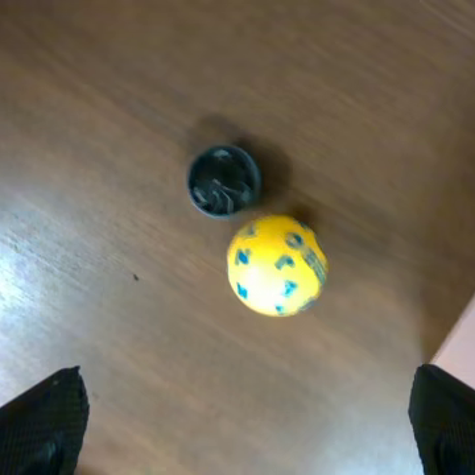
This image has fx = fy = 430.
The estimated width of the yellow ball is 6 centimetres.
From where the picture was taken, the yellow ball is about 26 centimetres away.
